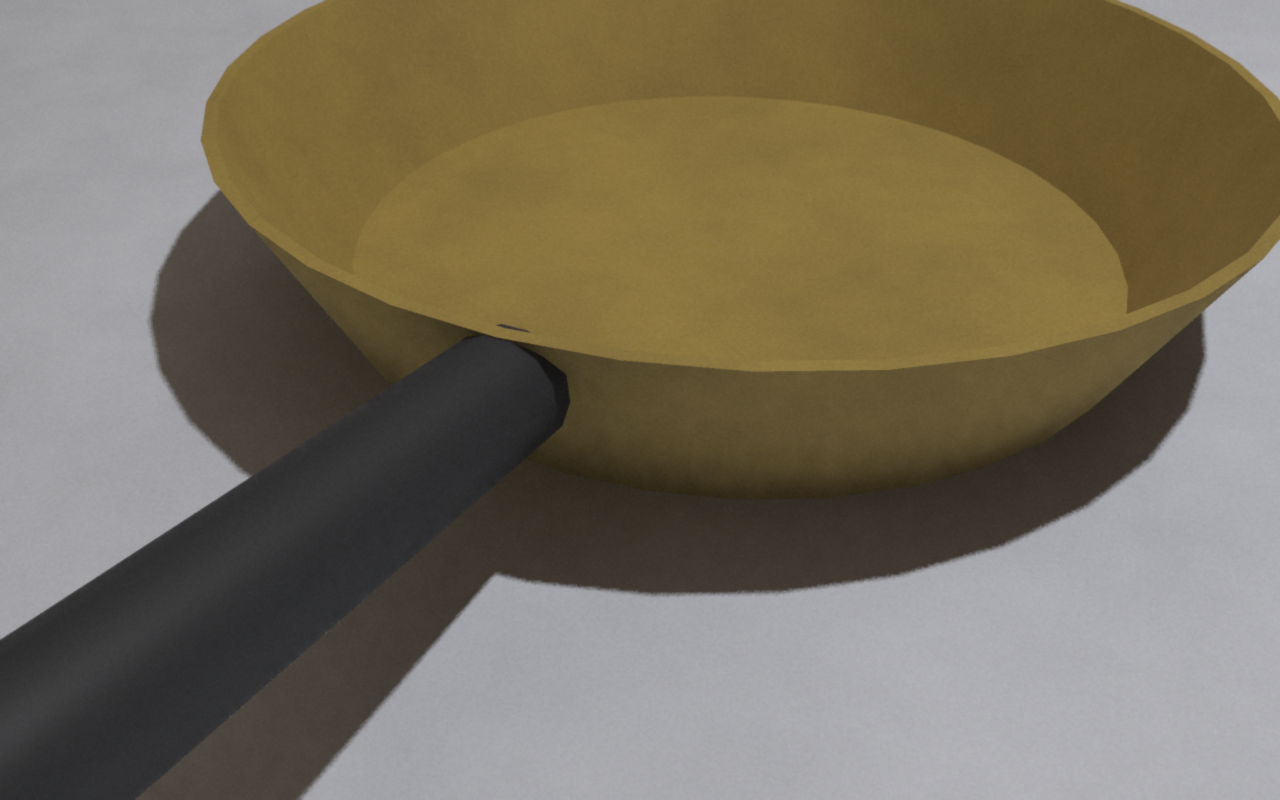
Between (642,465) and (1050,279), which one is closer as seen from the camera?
(642,465)

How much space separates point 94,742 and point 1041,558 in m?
0.166

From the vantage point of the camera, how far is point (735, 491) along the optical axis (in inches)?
9.76

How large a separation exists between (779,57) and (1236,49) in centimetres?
17.0

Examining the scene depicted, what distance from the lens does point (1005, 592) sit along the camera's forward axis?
9.09 inches

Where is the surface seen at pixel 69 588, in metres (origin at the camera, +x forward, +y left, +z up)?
(0.230, 0.099, -0.033)

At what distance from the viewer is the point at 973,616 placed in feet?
0.741

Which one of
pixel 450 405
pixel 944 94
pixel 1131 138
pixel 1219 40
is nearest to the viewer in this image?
pixel 450 405

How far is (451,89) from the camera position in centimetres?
37.3

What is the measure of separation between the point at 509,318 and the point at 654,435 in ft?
0.252

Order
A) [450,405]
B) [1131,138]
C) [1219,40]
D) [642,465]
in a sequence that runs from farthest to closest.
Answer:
1. [1219,40]
2. [1131,138]
3. [642,465]
4. [450,405]

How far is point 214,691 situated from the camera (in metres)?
0.143

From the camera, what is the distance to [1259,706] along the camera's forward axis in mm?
210

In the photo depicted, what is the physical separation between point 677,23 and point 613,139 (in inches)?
1.99

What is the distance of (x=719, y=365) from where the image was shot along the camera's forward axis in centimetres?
20.7

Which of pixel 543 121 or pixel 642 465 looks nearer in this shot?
pixel 642 465

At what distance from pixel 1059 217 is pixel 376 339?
185mm

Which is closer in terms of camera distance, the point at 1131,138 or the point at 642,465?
the point at 642,465

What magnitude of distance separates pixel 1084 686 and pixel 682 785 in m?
0.068

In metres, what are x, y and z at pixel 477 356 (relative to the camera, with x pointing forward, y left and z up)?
(0.207, 0.025, 0.007)

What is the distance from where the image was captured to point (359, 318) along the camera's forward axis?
24.1 centimetres

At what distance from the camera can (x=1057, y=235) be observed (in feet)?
1.087

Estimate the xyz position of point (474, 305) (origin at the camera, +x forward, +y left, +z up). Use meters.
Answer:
(0.301, 0.038, 0.021)
